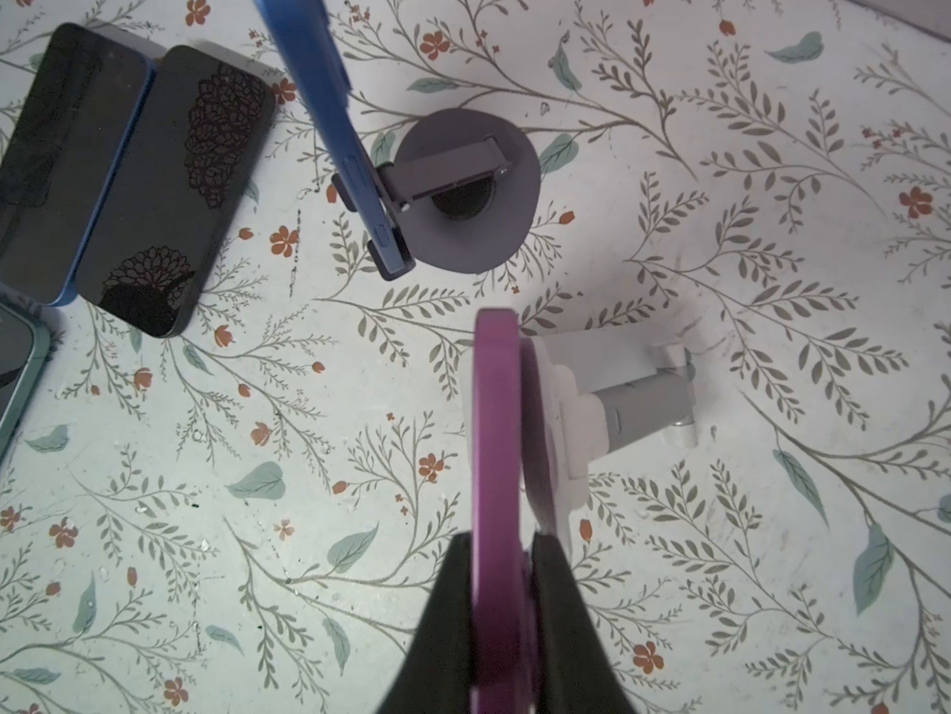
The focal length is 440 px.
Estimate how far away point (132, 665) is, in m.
0.241
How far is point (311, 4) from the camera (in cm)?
7.3
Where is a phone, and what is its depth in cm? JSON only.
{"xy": [202, 125], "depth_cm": 24.5}
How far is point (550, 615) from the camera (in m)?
0.069
